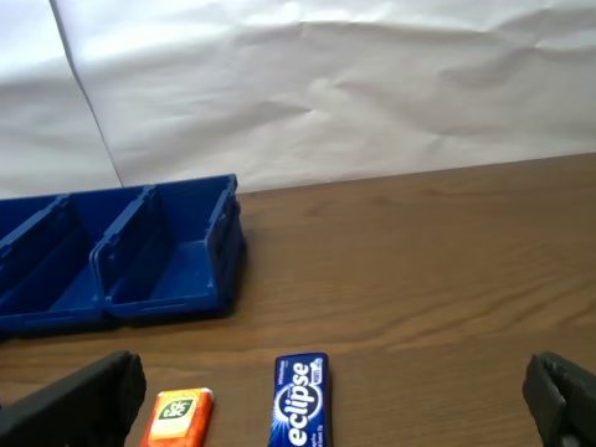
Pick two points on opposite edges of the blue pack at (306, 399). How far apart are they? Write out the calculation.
Actual span: about 3.7 cm
Endpoints: (273, 399), (329, 399)
Span in the image = 329 - 273 = 56 px
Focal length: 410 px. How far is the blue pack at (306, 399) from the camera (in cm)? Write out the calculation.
Distance from the camera = focal length * actual span / span in the image = 410 * 3.7 / 56 = 27.1 cm
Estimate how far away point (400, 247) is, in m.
0.452
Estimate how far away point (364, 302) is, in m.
0.378
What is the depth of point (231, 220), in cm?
42.1
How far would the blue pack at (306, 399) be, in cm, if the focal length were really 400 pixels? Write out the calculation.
Distance from the camera = focal length * actual span / span in the image = 400 * 3.7 / 56 = 26.4 cm
